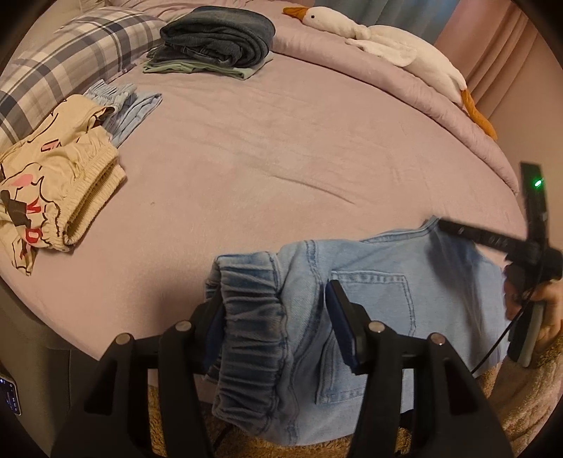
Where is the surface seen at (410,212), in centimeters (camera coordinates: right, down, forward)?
(16.9, -2.4, 25.0)

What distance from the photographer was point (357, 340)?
0.073 m

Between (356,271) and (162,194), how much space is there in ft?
0.614

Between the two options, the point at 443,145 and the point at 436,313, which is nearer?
the point at 436,313

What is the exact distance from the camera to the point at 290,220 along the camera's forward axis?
20.0 centimetres

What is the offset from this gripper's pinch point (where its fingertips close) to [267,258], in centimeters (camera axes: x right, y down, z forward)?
(-0.9, -1.8, -0.1)

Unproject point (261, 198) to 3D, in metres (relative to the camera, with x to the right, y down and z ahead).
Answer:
(-0.021, -0.031, 0.204)

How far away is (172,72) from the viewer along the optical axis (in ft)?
0.993

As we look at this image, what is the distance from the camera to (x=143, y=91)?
9.41 inches

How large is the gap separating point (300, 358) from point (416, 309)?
0.134m

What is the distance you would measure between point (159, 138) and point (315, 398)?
0.302 metres

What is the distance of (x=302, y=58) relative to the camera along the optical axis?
0.440 m

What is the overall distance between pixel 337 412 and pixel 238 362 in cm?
9.0

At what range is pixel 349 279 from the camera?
0.159 metres

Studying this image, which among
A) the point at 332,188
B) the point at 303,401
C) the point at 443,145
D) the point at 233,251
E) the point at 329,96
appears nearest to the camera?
the point at 303,401

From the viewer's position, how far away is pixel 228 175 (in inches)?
8.19

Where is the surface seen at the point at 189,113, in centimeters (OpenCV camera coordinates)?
(-12.8, -16.0, 24.4)

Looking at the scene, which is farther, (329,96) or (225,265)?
(329,96)

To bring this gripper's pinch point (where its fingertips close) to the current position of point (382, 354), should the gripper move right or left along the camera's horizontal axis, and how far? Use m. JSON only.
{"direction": "right", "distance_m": 0.034}

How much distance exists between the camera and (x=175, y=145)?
0.698ft

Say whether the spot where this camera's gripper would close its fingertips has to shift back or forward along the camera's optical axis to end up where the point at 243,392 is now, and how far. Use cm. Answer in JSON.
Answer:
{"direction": "back", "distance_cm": 3.5}

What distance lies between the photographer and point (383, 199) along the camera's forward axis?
9.74 inches

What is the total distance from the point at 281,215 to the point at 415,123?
48.0cm

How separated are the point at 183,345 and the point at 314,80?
50.5 centimetres

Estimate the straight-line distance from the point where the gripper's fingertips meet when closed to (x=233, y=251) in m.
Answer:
0.062

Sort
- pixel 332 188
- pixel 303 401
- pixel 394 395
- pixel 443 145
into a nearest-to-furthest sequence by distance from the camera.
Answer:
pixel 394 395, pixel 303 401, pixel 332 188, pixel 443 145

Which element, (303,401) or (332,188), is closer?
(303,401)
